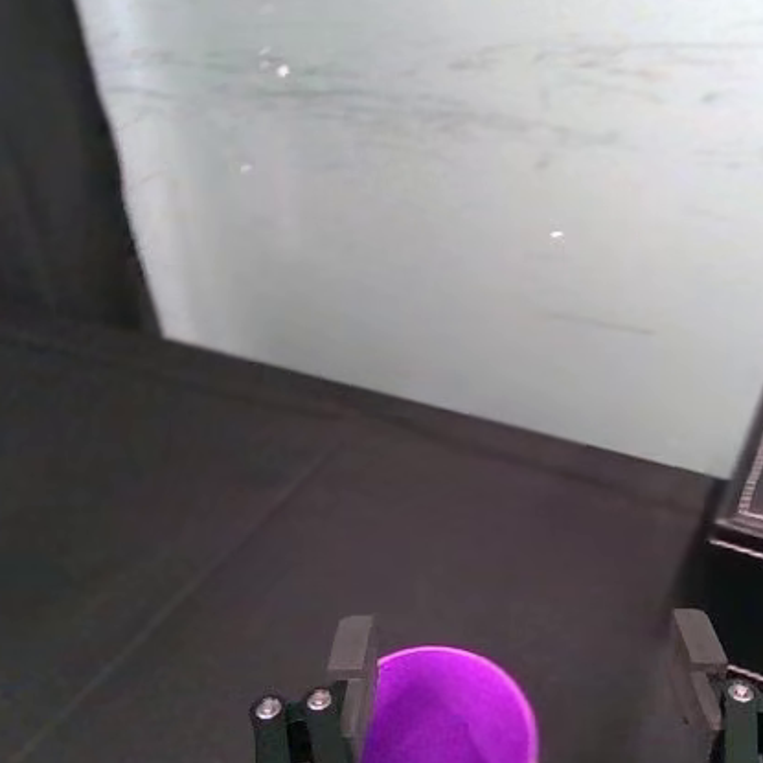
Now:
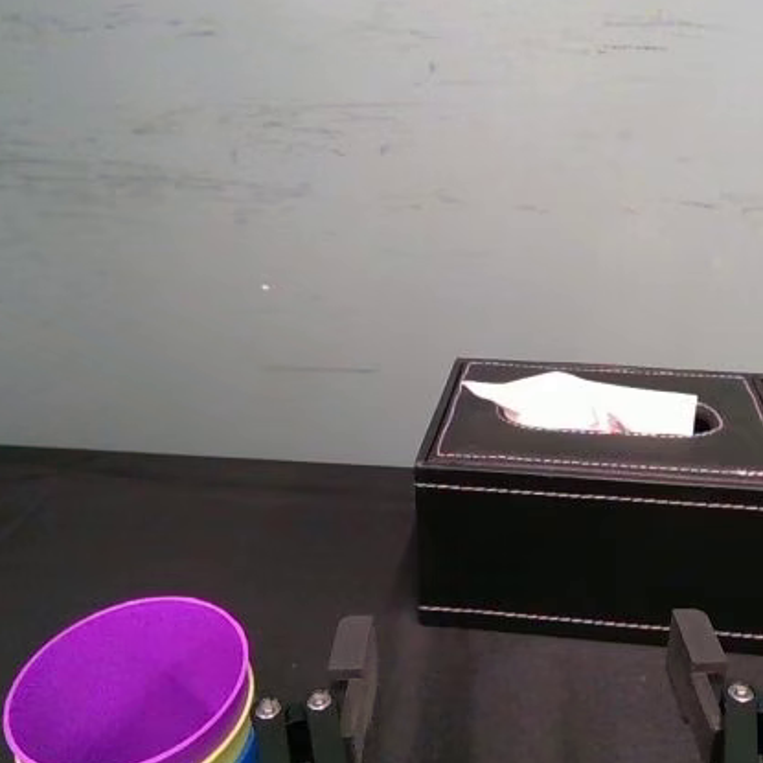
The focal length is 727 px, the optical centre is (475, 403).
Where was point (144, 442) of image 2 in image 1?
[421, 366]
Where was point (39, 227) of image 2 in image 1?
[355, 156]
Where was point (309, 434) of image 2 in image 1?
[577, 386]
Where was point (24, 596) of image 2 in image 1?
[319, 540]
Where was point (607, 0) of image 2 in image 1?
out of view
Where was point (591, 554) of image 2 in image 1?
out of view
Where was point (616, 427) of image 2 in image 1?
out of view
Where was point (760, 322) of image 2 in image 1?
out of view
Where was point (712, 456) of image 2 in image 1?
out of view
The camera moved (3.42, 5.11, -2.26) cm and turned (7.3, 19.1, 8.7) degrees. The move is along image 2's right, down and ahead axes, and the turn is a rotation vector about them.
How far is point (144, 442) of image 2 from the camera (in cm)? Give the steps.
Match in image 1: (421, 366)
Lens distortion: small
With the camera's turn undone = (421, 366) rotated by (-7.3, -19.1, -8.7) degrees = (163, 489)
Disparity in y = 489 − 442 = 47 px
Pixels from centre = 489 − 403 = 86 px
Depth = (focal length × move down − pixels from centre × move ahead) / disparity = (727 × 5.11 − 86 × (-2.26)) / 47 = (3714.97 − (-194.36)) / 47 = 3909.33 / 47 = 83.2 cm
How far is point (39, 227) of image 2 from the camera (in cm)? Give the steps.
Match in image 1: (355, 156)
Lens distortion: small
With the camera's turn undone = (355, 156) rotated by (-7.3, -19.1, -8.7) degrees = (57, 274)
Disparity in y = 274 − 227 = 47 px
Pixels from centre = 274 − 403 = -129 px
Depth = (focal length × move down − pixels from centre × move ahead) / disparity = (727 × 5.11 − (-129) × (-2.26)) / 47 = (3714.97 − 291.54) / 47 = 3423.43 / 47 = 72.8 cm
